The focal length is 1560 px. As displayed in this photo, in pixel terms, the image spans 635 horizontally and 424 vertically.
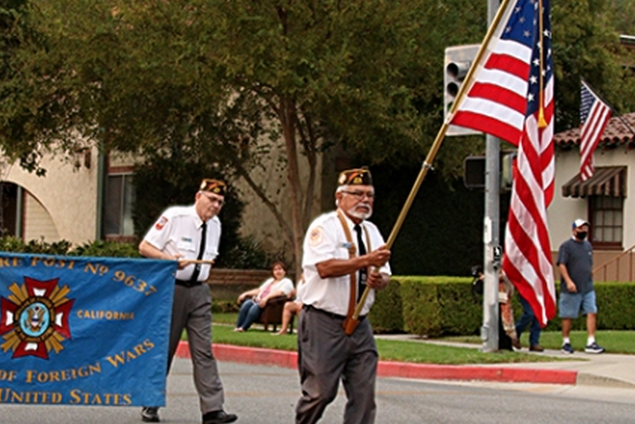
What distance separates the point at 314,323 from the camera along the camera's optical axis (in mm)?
9549

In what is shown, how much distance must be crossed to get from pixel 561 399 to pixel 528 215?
136 inches

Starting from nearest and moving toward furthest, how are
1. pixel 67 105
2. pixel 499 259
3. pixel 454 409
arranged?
pixel 454 409
pixel 499 259
pixel 67 105

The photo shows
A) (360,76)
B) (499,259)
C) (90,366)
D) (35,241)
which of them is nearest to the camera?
(90,366)

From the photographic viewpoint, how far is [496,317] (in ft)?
69.9

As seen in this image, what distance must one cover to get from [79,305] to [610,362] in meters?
10.5

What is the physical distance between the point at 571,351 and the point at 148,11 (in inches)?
406

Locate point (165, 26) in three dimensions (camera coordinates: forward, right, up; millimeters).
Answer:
(28014, -2742, 3347)

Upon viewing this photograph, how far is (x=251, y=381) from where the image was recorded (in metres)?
17.2

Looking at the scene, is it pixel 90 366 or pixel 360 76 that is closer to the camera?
pixel 90 366

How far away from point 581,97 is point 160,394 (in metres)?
21.5

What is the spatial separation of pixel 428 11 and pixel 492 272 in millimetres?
8997

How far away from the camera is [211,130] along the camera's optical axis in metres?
33.6

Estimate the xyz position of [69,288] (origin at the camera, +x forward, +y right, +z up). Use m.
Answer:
(12.20, -1.95, -0.60)

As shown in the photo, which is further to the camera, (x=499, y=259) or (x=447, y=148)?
(x=447, y=148)

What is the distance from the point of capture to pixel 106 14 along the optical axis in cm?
2905

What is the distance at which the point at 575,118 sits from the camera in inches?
1504

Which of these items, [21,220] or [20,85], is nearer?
[20,85]

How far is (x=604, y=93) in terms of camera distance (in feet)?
124

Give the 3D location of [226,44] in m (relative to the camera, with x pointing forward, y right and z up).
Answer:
(27.65, -1.62, 2.98)

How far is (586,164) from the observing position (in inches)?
1235

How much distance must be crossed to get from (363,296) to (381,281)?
0.82ft

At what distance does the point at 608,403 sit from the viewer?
1598 cm
